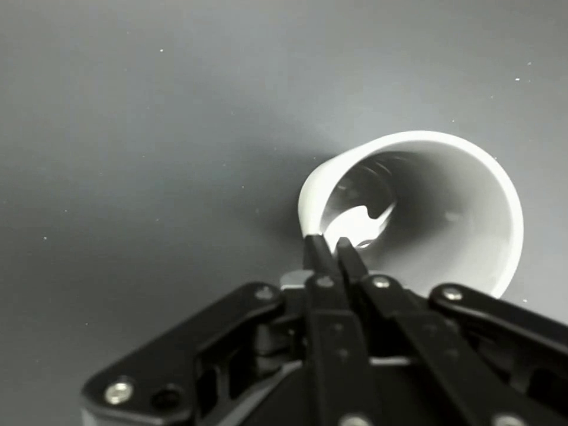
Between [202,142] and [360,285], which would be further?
[202,142]

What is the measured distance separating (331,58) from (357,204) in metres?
0.099

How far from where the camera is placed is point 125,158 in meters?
0.280

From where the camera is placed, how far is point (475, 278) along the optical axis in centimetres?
21.2

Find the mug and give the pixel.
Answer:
[480, 236]

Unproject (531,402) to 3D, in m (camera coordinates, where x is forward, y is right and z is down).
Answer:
(0.078, 0.042, 0.032)

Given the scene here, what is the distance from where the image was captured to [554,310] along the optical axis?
34.2 cm

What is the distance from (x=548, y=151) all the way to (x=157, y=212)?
0.279 m

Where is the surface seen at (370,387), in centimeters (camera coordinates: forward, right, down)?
(7.9, 1.5, 3.1)

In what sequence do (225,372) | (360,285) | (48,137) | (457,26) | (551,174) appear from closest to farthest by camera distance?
(225,372) → (360,285) → (48,137) → (457,26) → (551,174)

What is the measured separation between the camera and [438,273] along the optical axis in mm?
242

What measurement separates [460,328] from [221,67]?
0.224 metres

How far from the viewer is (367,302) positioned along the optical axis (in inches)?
4.85

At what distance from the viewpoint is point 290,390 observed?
0.089 m

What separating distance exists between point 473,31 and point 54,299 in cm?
33.7

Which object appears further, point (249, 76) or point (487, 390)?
point (249, 76)

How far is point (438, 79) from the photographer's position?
1.003 feet

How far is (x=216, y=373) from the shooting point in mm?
101
